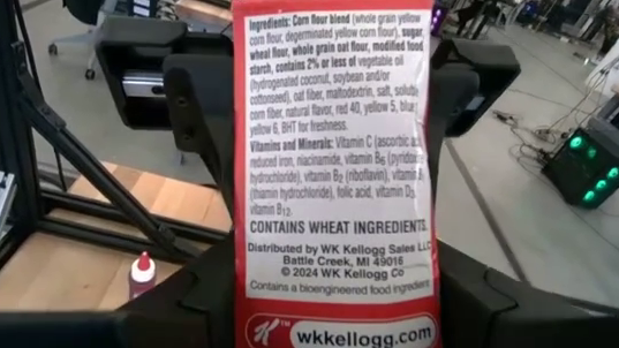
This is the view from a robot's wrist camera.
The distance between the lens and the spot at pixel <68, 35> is 2682 mm.
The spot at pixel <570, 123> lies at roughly 4267 mm from the camera.
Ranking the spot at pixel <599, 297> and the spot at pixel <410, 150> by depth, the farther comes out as the spot at pixel <599, 297>.
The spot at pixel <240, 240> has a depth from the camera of 74 mm.
